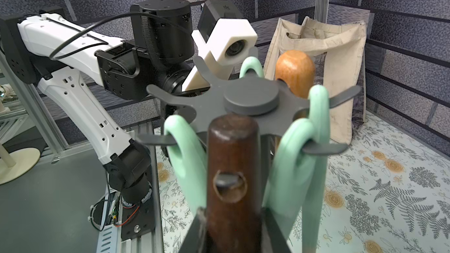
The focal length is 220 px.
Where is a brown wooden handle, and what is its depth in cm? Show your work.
Location: (234, 193)
Endpoints: (207, 200), (261, 201)
Size in pixels = √((261 − 207)² + (201 − 200)²) = 54 px
Real size ≈ 2.0 cm
Depth = focal length × real size / size in pixels = 220 × 2.0 / 54 = 8.1 cm
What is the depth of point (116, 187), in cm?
47.7
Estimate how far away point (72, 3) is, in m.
0.587
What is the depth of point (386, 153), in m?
0.591
